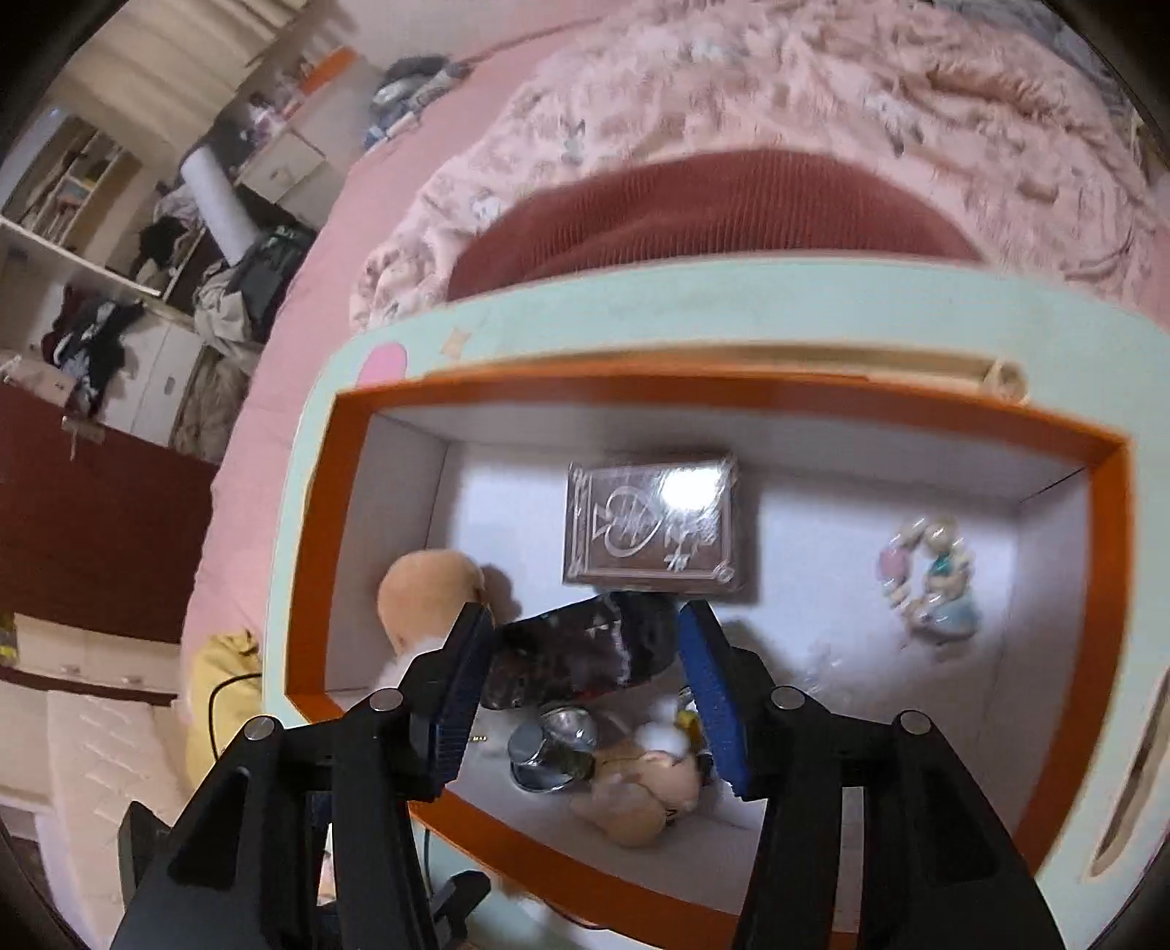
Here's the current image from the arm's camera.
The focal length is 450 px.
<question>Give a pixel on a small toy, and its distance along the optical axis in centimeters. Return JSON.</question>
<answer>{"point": [643, 790], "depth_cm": 10.4}</answer>
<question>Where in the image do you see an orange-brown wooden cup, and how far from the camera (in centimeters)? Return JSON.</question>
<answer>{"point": null, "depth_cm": null}</answer>
